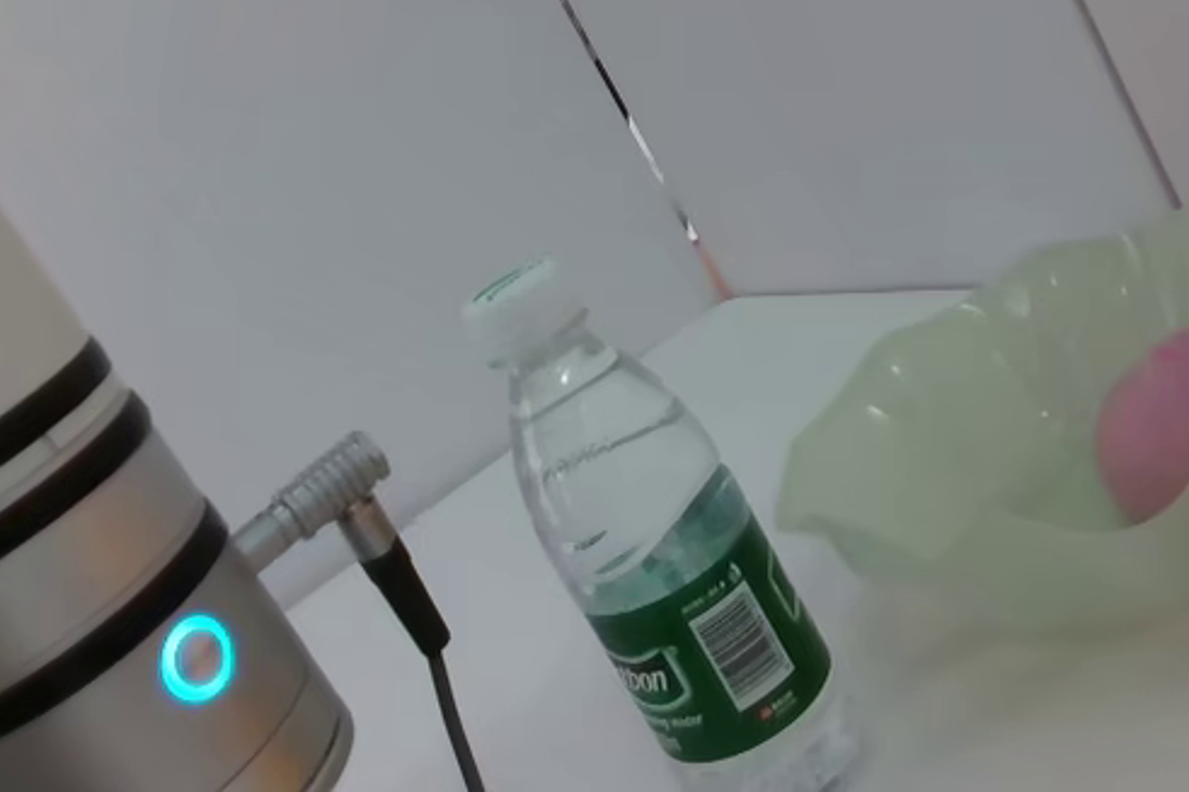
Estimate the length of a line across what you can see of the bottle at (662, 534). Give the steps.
Actual size ≈ 5.8 cm
Edges: (569, 590), (740, 489)
Size in the image = sqrt((740 - 569)^2 + (590 - 489)^2) = 199 px
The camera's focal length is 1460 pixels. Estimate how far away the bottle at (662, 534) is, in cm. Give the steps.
Depth = focal length * actual size / size in the image = 1460 * 5.8 / 199 = 42.6 cm
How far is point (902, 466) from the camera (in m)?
0.54
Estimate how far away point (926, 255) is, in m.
0.78
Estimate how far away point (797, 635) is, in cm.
43.2
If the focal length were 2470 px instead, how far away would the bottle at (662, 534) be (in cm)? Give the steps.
Depth = focal length * actual size / size in the image = 2470 * 5.8 / 199 = 72.0 cm
